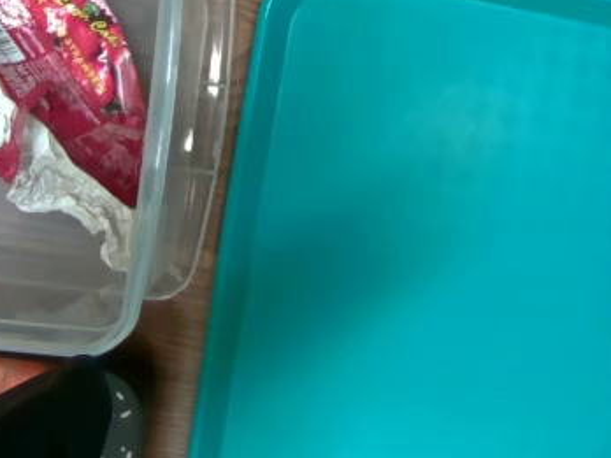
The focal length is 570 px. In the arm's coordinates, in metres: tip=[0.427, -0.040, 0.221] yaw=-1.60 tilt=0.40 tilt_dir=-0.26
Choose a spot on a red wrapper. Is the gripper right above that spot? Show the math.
Red wrapper: at (32, 7)
Going straight down, the gripper lands at: (343, 220)
Gap right in the image ≈ -0.149 m
Gap up in the image ≈ 0.107 m
Image right, in the arm's axes = (cos(yaw), sin(yaw)) = (cos(-1.60), sin(-1.60)) = (-0.029, -1.000)
Image up, in the arm's axes = (-sin(yaw), cos(yaw)) = (1.000, -0.029)
Move = gap right · image right + gap up · image up = -0.149 · (-0.029, -1.000) + 0.107 · (1.000, -0.029) = (0.111, 0.146) m
New position = tip + move = (0.427, -0.040) + (0.111, 0.146) = (0.538, 0.106) m
Distance to move = √(0.111² + 0.146²) = 0.183 m
Lined up (within 0.02 m)? 0.183 ≥ 0.02, so no
